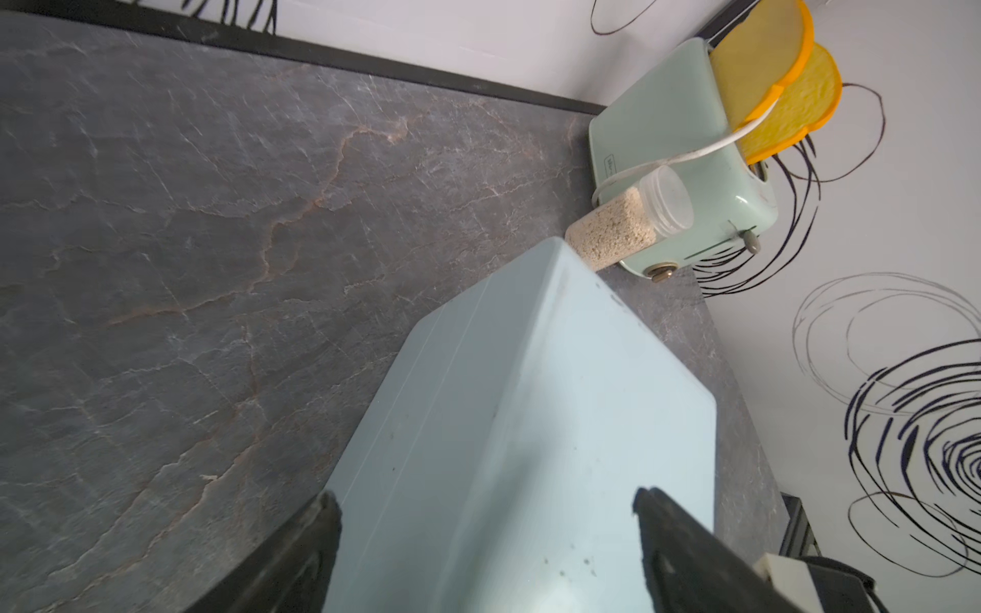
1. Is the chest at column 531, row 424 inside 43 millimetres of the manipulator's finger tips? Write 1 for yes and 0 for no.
1
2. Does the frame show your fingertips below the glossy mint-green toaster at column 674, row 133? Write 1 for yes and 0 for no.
1.
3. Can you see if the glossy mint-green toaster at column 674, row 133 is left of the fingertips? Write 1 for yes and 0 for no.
0
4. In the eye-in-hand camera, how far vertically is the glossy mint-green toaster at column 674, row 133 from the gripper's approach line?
80 millimetres up.
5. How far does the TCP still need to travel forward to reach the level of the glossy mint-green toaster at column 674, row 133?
359 millimetres.
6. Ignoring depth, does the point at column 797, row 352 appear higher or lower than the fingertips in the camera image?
Higher.
